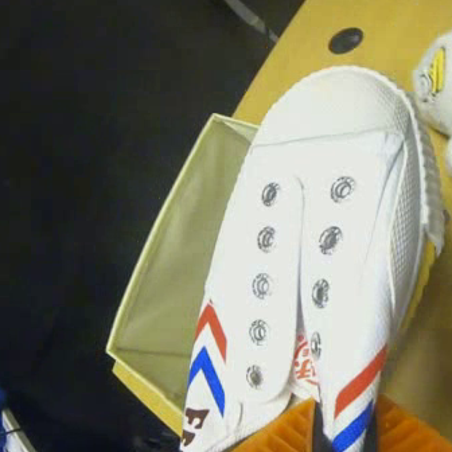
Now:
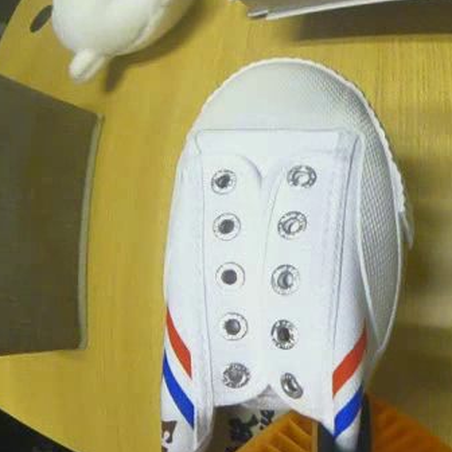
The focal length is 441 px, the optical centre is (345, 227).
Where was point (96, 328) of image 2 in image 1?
hidden
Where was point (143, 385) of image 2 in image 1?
out of view
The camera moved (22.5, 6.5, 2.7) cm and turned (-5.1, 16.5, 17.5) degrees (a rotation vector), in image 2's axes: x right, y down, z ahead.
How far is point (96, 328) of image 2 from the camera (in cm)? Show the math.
Match in image 1: hidden, so can't triangulate
Depth ≈ 36.2 cm
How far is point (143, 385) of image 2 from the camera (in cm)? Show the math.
Match in image 1: out of view, so can't triangulate
Depth ≈ 34.1 cm
